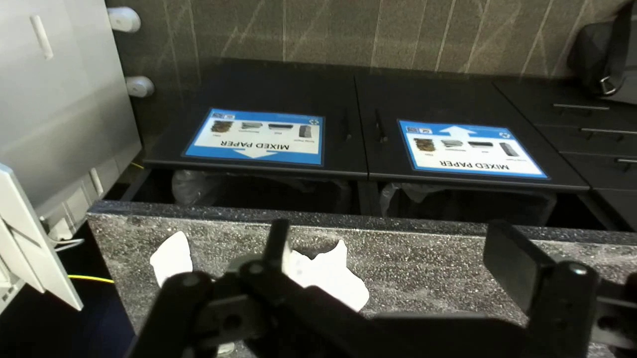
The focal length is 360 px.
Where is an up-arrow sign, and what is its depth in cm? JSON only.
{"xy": [251, 152], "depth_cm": 75.9}
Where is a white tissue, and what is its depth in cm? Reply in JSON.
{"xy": [171, 261], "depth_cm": 60.2}
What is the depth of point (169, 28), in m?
1.222
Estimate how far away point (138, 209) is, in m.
0.585
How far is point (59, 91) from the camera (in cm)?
96.5
